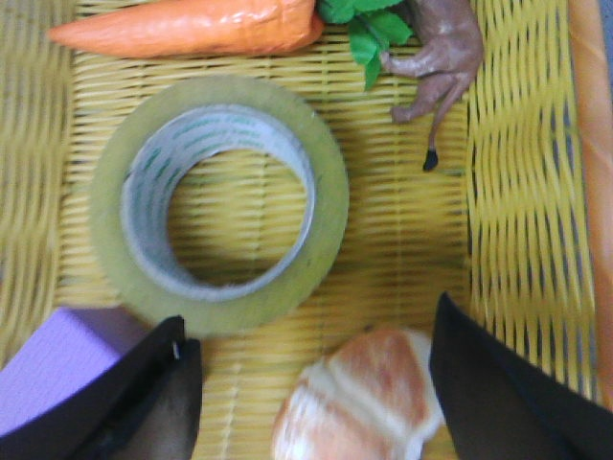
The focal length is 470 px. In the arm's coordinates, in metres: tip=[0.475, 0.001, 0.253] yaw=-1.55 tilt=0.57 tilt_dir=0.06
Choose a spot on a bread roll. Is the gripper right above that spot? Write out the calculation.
Bread roll: at (360, 397)
Going straight down, the gripper lands at: (320, 334)
Gap right in the image ≈ 0.016 m
Gap up in the image ≈ -0.023 m
Image right, in the arm's axes = (cos(yaw), sin(yaw)) = (cos(-1.55), sin(-1.55)) = (0.021, -1.000)
Image up, in the arm's axes = (-sin(yaw), cos(yaw)) = (1.000, 0.021)
Move = gap right · image right + gap up · image up = 0.016 · (0.021, -1.000) + (-0.023) · (1.000, 0.021) = (-0.023, -0.016) m
Goal = tip + move = (0.475, 0.001) + (-0.023, -0.016) = (0.452, -0.015) m
Length of the move = √((-0.023)² + (-0.016)²) = 0.028 m
Lined up (within 0.02 m)? 0.028 ≥ 0.02, so no
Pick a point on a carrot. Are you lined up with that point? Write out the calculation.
Carrot: at (187, 28)
Going straight down, the gripper lands at: (320, 334)
Gap right in the image ≈ -0.062 m
Gap up in the image ≈ 0.151 m
Image right, in the arm's axes = (cos(yaw), sin(yaw)) = (cos(-1.55), sin(-1.55)) = (0.021, -1.000)
Image up, in the arm's axes = (-sin(yaw), cos(yaw)) = (1.000, 0.021)
Move = gap right · image right + gap up · image up = -0.062 · (0.021, -1.000) + 0.151 · (1.000, 0.021) = (0.150, 0.065) m
Goal = tip + move = (0.475, 0.001) + (0.150, 0.065) = (0.625, 0.066) m
Length of the move = √(0.150² + 0.065²) = 0.163 m
Lined up (within 0.02 m)? 0.163 ≥ 0.02, so no
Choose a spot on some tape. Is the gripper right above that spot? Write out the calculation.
Tape: at (217, 200)
Going straight down, the gripper lands at: (320, 334)
Gap right in the image ≈ -0.053 m
Gap up in the image ≈ 0.070 m
Image right, in the arm's axes = (cos(yaw), sin(yaw)) = (cos(-1.55), sin(-1.55)) = (0.021, -1.000)
Image up, in the arm's axes = (-sin(yaw), cos(yaw)) = (1.000, 0.021)
Move = gap right · image right + gap up · image up = -0.053 · (0.021, -1.000) + 0.070 · (1.000, 0.021) = (0.069, 0.054) m
Goal = tip + move = (0.475, 0.001) + (0.069, 0.054) = (0.544, 0.055) m
Length of the move = √(0.069² + 0.054²) = 0.088 m
Lined up (within 0.02 m)? 0.088 ≥ 0.02, so no
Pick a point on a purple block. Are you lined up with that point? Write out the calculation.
Purple block: at (53, 368)
Going straight down, the gripper lands at: (320, 334)
Gap right in the image ≈ -0.097 m
Gap up in the image ≈ -0.008 m
Image right, in the arm's axes = (cos(yaw), sin(yaw)) = (cos(-1.55), sin(-1.55)) = (0.021, -1.000)
Image up, in the arm's axes = (-sin(yaw), cos(yaw)) = (1.000, 0.021)
Move = gap right · image right + gap up · image up = -0.097 · (0.021, -1.000) + (-0.008) · (1.000, 0.021) = (-0.010, 0.097) m
Goal = tip + move = (0.475, 0.001) + (-0.010, 0.097) = (0.465, 0.098) m
Length of the move = √((-0.010)² + 0.097²) = 0.098 m
Lined up (within 0.02 m)? 0.098 ≥ 0.02, so no
